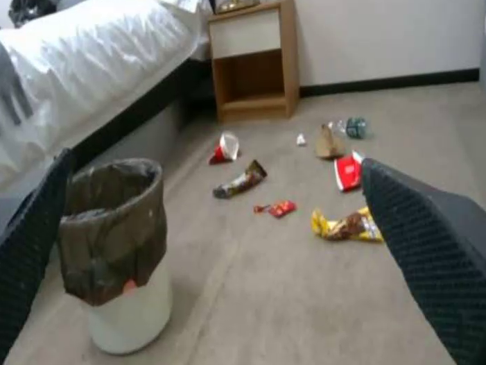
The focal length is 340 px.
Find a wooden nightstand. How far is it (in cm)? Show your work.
Location: (253, 40)
Edges: (212, 62), (298, 56)
Size in the image = √((298 - 212)² + (62 - 56)²) = 86 px
True size ≈ 45.1 cm
Distance = focal length × true size / size in the image = 340 × 45.1 / 86 = 178.3 cm
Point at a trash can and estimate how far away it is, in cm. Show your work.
Location: (112, 236)
Edges: (61, 261), (164, 253)
Size in the image = √((164 - 61)² + (261 - 253)²) = 103 px
True size ≈ 20.2 cm
Distance = focal length × true size / size in the image = 340 × 20.2 / 103 = 66.7 cm
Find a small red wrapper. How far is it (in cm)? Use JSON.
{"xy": [281, 208], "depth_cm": 103.6}
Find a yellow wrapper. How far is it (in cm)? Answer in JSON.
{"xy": [359, 227], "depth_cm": 85.4}
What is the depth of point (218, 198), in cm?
120.0
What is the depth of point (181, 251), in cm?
98.7
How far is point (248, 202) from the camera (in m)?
1.128
